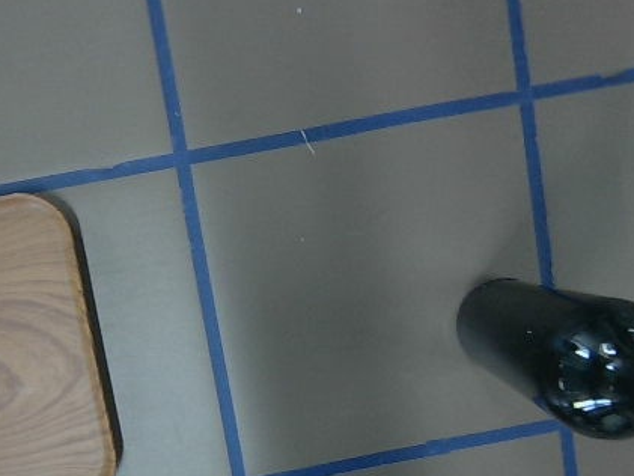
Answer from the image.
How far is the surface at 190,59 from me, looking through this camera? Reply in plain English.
Along the camera's viewing axis, the surface at 190,59 is 480 mm out.
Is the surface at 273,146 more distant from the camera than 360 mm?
Yes.
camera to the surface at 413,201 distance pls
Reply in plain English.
Seen from the camera, the surface at 413,201 lies at a depth of 502 mm.
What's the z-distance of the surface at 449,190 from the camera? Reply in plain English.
The depth of the surface at 449,190 is 504 mm.
